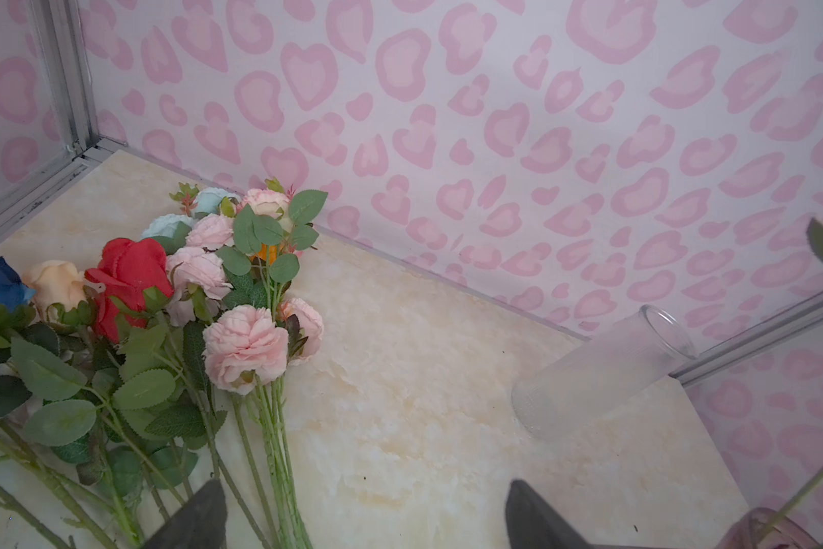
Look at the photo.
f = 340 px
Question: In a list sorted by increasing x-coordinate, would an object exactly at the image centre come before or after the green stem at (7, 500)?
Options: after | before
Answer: after

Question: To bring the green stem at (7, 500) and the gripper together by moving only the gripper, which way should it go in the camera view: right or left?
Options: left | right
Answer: left

